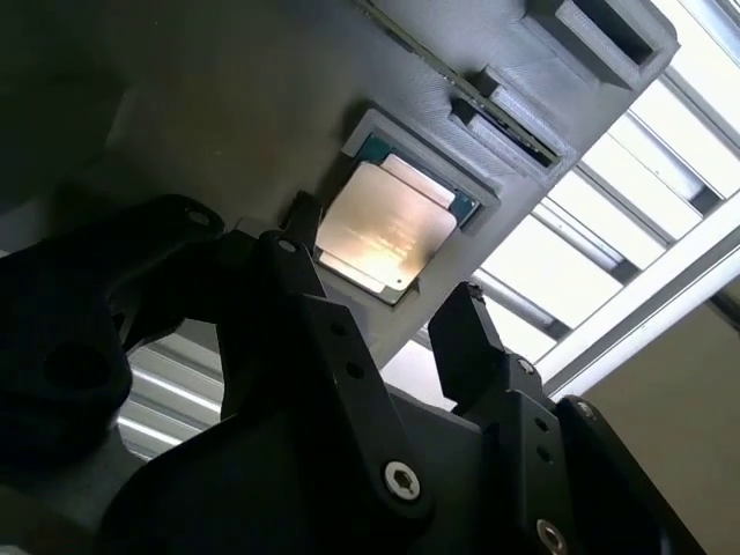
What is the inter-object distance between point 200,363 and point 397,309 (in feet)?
0.35

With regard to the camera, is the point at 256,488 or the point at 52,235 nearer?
the point at 256,488

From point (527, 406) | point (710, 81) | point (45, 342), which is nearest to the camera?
point (45, 342)

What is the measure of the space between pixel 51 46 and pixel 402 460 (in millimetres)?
168

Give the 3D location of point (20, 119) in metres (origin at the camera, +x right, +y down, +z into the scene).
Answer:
(-0.122, -0.055, 0.158)

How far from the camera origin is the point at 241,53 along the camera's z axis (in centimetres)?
14.8

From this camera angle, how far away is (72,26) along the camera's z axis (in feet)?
0.47

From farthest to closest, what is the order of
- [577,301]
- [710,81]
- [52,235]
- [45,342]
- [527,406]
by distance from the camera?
[577,301] > [52,235] > [710,81] > [527,406] > [45,342]

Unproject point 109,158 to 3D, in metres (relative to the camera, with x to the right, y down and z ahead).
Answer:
(-0.095, -0.043, 0.165)

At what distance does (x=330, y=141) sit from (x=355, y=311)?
0.240 feet

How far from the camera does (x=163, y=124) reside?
0.522 ft

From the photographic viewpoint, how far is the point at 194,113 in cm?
15.7

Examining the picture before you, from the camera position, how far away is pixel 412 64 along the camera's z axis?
15.0 centimetres

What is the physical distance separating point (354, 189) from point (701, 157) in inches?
5.33

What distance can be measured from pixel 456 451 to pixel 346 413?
0.03 m

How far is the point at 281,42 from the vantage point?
0.479 feet

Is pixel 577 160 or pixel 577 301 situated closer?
pixel 577 160

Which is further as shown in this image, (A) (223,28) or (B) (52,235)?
(B) (52,235)

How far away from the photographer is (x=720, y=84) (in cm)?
16.1

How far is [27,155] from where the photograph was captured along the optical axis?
16.5 cm

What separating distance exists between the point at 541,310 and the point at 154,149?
0.575ft

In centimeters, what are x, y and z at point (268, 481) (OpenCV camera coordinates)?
(-1.4, 2.8, 6.3)

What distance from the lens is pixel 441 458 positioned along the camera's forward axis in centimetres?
7.8
